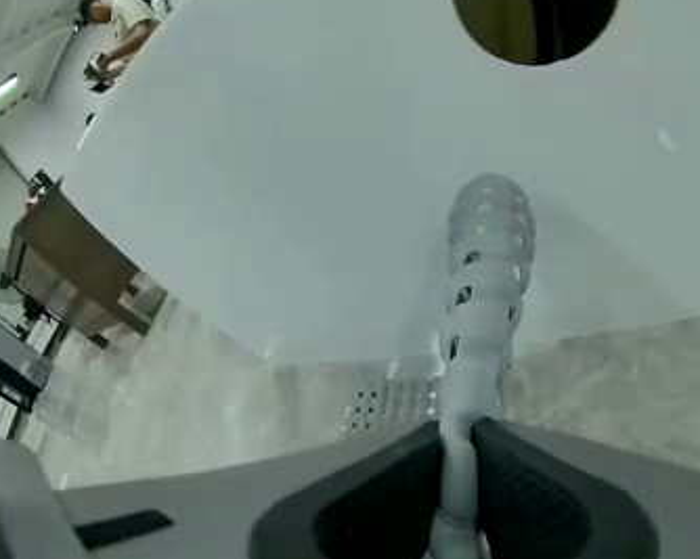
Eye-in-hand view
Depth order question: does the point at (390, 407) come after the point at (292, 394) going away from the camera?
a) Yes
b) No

b

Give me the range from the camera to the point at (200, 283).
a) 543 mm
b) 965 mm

a

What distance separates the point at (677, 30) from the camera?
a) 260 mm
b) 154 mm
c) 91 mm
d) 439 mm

c

